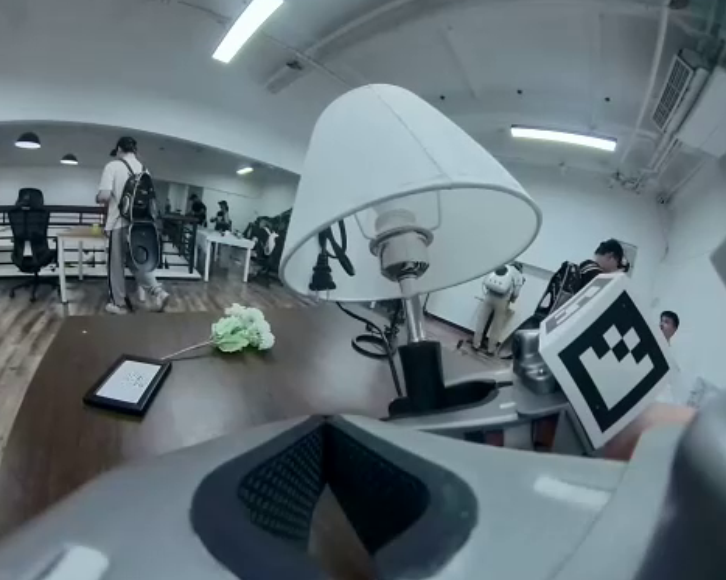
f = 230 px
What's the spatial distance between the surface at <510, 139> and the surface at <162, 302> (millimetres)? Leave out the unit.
5029

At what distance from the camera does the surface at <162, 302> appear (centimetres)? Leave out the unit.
202.4

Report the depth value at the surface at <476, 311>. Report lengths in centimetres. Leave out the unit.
382.3

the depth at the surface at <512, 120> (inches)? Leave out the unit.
100.9

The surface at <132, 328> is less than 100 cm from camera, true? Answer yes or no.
yes

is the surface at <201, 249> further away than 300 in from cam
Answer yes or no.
no

